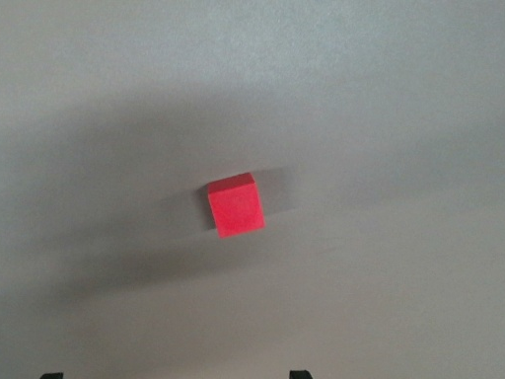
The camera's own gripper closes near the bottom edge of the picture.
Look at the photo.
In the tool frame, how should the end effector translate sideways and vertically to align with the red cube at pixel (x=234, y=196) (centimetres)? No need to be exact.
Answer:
Right by 3 centimetres and up by 8 centimetres.
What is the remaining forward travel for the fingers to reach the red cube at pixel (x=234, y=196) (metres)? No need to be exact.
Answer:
0.12 metres.
